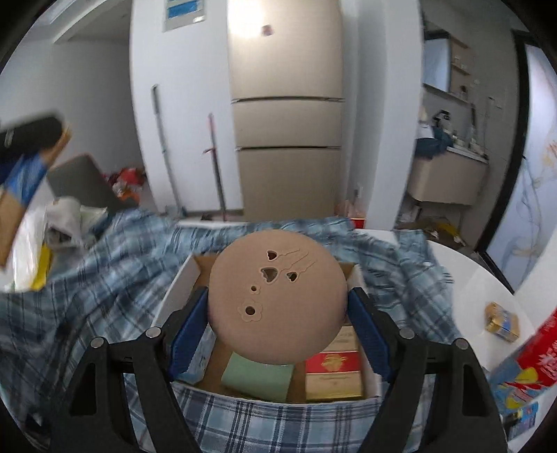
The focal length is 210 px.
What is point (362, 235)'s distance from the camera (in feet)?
1.249

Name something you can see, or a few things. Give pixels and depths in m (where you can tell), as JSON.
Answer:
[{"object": "open cardboard box", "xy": [181, 279], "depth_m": 0.266}, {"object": "white table", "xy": [463, 279]}, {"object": "small gold pack", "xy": [503, 321]}, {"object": "blue plaid cloth", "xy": [87, 279]}, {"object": "pale blue packet", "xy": [198, 362], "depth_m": 0.185}]

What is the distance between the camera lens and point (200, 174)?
158.4cm

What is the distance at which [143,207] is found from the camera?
200.8 centimetres

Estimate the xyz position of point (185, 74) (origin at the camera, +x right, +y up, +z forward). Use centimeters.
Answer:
(-65.6, 111.6, 110.2)

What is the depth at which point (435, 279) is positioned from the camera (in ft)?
0.804

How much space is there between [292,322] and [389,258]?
270mm

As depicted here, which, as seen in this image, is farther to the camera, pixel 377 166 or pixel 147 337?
pixel 377 166

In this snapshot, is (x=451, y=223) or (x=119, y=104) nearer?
(x=451, y=223)

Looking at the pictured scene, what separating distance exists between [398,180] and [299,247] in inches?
51.57

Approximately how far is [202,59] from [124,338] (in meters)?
1.602

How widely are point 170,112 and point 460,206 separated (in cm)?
267.6

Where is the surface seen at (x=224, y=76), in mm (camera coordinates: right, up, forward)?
(-362, 1060, 1134)

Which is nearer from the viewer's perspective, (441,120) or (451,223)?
(441,120)

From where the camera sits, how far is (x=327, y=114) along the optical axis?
87.7cm

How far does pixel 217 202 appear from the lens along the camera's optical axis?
5.708ft

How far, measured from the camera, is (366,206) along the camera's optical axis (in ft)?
4.305

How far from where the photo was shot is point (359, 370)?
0.174 metres
